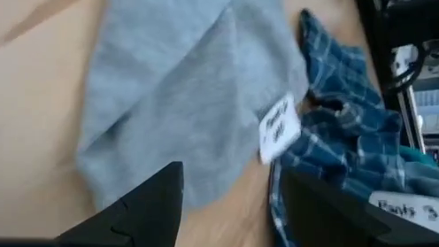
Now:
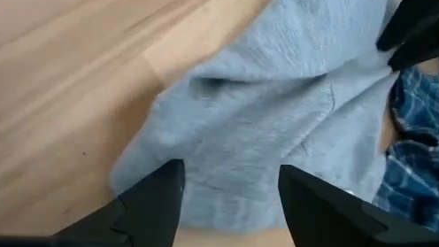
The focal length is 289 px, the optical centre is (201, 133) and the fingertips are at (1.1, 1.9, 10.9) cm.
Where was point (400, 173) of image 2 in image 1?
[306, 141]
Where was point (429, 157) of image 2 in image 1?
[338, 123]
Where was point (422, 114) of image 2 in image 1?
[333, 80]
